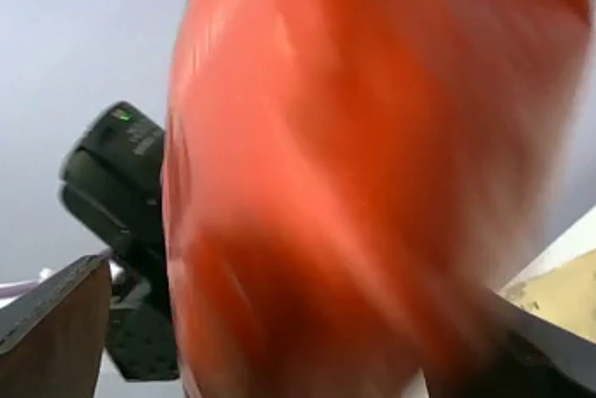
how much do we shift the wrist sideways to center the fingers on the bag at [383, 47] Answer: Right: 0.016 metres
